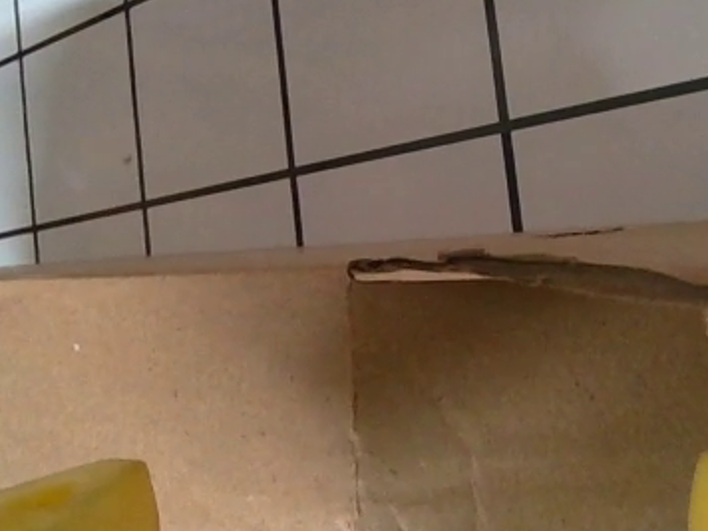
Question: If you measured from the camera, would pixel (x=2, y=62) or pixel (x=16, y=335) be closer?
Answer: Should be pixel (x=16, y=335).

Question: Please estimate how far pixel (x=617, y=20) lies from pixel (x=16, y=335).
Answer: 7.5 inches or so.

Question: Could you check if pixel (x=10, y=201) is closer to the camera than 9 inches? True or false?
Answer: false

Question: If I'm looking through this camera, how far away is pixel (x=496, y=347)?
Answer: About 3.9 inches from the camera.

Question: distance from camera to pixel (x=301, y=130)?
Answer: Approximately 12.7 inches.

